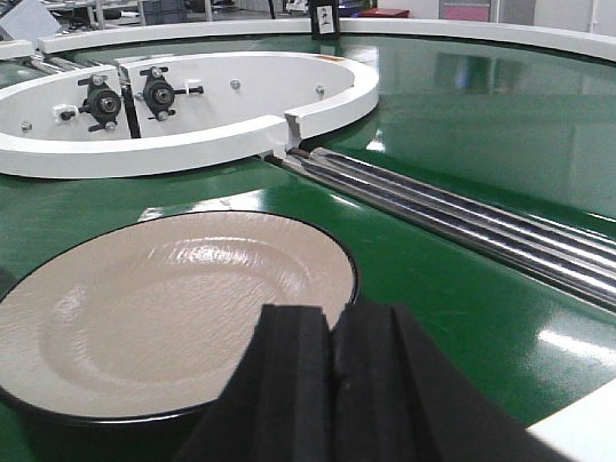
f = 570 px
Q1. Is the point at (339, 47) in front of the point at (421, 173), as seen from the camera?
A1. no

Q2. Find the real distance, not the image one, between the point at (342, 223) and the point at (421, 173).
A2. approximately 15.2 centimeters

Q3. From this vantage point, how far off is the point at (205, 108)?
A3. approximately 115.7 centimeters

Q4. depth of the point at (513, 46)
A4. approximately 123.6 centimeters

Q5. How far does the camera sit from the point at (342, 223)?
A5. approximately 52.6 centimeters

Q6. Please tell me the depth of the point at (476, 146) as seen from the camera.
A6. approximately 68.7 centimeters

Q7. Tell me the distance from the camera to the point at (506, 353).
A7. approximately 35.1 centimeters

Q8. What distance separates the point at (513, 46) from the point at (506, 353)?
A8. approximately 106.9 centimeters

